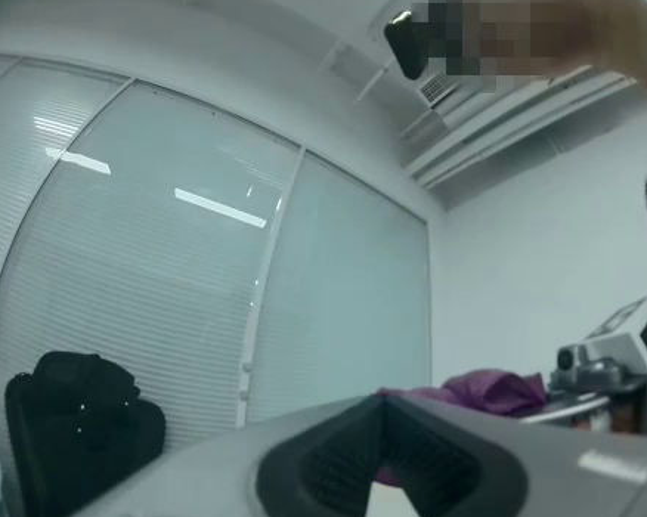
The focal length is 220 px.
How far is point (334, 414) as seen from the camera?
8.7 cm

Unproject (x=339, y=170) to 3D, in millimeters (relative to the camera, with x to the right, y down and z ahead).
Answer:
(88, -573, 1426)

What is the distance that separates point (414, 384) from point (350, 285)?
72.6 centimetres

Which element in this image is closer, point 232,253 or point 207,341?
point 207,341

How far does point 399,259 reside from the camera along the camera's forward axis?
4.616ft

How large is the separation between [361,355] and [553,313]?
43.72 inches

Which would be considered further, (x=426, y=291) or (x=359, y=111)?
(x=359, y=111)

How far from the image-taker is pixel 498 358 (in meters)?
0.960

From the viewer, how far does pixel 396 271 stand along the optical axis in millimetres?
1360

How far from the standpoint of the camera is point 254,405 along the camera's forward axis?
78.2 cm

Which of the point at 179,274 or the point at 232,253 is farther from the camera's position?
the point at 232,253

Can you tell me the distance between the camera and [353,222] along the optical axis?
133.4 cm

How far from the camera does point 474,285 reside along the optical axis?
4.306 ft

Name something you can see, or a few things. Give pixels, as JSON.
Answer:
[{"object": "chair", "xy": [77, 420]}, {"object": "cloth", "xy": [482, 393]}]

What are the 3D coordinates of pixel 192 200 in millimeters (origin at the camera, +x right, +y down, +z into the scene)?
(-585, -265, 963)

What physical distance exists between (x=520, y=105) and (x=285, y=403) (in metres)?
2.261

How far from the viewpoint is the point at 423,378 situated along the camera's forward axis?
116.7 centimetres

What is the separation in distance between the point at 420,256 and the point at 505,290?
2.106 ft
